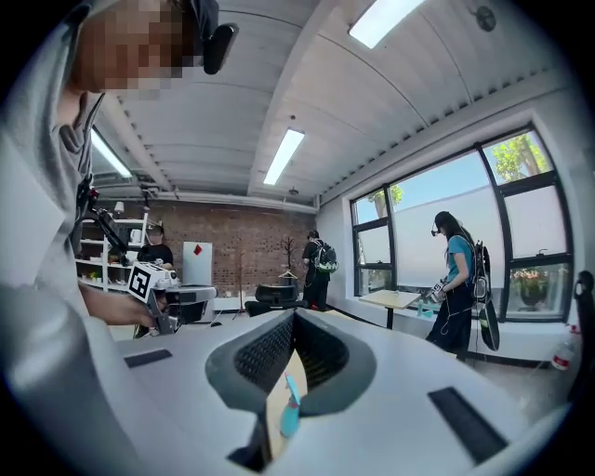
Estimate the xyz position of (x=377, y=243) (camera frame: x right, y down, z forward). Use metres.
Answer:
(1.375, 0.038, 2.184)

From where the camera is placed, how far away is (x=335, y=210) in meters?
2.796

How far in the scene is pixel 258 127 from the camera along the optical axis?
1499 millimetres

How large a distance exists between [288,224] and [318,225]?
0.712 metres

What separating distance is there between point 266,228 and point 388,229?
7.669ft

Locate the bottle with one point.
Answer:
(290, 409)

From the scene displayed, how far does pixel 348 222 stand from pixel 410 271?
1.405 m

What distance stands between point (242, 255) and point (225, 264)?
1.244 ft

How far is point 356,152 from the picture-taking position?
1930 mm

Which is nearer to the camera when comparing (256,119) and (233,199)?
(256,119)

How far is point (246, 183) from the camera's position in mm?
2815

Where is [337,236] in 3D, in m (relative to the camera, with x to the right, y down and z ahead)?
(0.799, -0.085, 2.727)

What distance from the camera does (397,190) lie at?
1.831m

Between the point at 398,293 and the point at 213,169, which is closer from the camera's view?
the point at 398,293

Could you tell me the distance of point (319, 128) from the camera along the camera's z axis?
154.5cm

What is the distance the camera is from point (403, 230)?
5.827 ft

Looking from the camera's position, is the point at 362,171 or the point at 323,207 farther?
the point at 323,207

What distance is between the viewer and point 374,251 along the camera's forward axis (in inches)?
88.28
